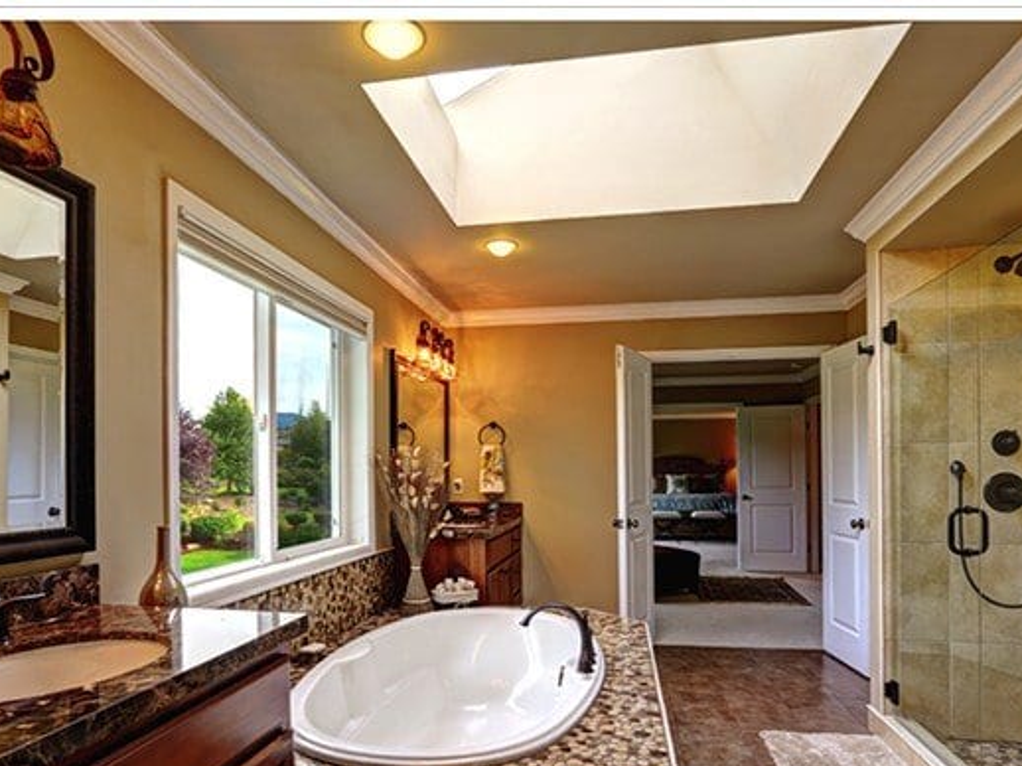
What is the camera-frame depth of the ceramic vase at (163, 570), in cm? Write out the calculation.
Edge pixels: (162, 524), (162, 609)
Physical span across the line of sight: about 20.8 cm
Span in the image = 609 - 524 = 85 px
Focal length: about 630 px
Distance = focal length * physical span / span in the image = 630 * 20.8 / 85 = 154.2 cm
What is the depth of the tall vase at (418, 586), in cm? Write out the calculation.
Edge pixels: (411, 561), (424, 612)
Physical span across the line of sight: about 26.1 cm
Span in the image = sqrt((424 - 411)^2 + (612 - 561)^2) = 53 px
Distance = focal length * physical span / span in the image = 630 * 26.1 / 53 = 310.2 cm
